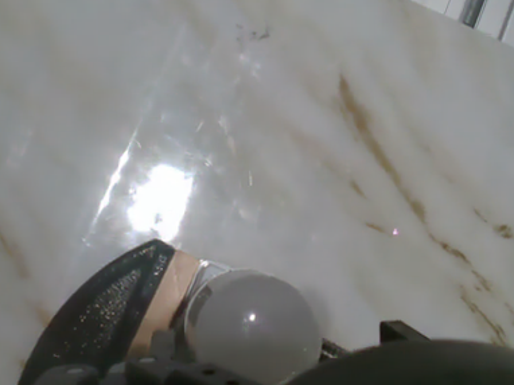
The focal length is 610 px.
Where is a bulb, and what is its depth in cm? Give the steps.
Location: (250, 325)
Opposite edges: (190, 302), (319, 349)
Size in pixels = √((319 - 190)² + (349 - 302)²) = 137 px
Actual size ≈ 5.5 cm
Depth = focal length × actual size / size in pixels = 610 × 5.5 / 137 = 24.5 cm
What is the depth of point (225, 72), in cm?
35.6
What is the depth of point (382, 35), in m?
0.366
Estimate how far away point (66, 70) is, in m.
0.348
